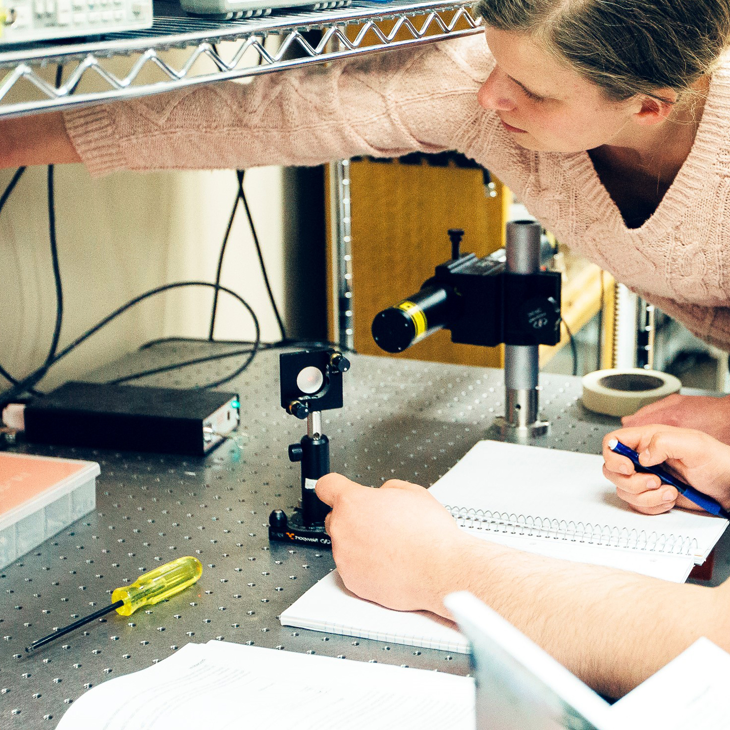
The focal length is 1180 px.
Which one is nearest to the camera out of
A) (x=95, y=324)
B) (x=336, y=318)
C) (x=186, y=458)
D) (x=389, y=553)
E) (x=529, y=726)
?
(x=529, y=726)

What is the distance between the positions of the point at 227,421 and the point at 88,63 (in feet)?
2.33

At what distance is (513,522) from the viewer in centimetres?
121

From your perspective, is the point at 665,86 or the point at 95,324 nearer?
the point at 665,86

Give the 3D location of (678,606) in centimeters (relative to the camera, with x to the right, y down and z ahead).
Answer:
(24, 18, 89)

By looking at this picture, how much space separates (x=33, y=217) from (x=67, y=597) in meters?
0.71

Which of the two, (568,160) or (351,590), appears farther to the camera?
(568,160)

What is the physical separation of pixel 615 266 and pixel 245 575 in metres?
0.63

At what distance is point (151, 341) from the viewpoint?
200cm

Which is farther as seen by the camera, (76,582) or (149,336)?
(149,336)

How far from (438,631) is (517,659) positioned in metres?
0.48

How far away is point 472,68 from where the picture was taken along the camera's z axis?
4.71 feet

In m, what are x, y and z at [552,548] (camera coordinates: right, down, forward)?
(0.19, 0.18, 1.16)

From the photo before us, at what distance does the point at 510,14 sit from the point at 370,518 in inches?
21.5

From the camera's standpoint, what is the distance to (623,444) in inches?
50.6

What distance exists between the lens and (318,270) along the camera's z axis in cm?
251

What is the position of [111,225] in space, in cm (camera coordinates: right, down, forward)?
(-39, -22, 186)

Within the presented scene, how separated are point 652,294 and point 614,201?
6.5 inches

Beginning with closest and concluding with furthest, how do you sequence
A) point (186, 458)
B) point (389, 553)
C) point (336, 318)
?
point (389, 553), point (186, 458), point (336, 318)

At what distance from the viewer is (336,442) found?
1.54 metres

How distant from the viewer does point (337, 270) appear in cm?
234

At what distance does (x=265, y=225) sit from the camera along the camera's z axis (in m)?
2.32

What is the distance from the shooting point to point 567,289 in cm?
265
